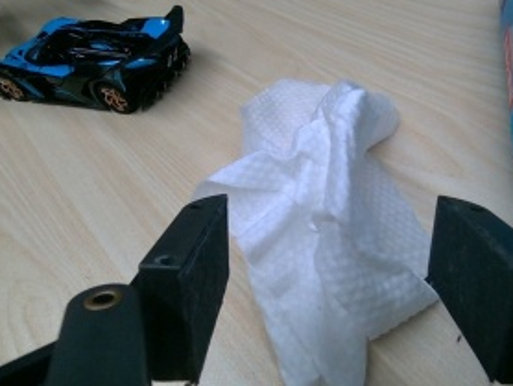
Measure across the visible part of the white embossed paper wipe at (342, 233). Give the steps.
True span ≈ 7.1 cm
Opposite edges: (250, 277), (406, 203)
Span in the image = √((406 - 250)² + (277 - 203)²) = 173 px
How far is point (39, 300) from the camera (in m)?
0.17
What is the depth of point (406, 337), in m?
0.13
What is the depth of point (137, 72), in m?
0.22
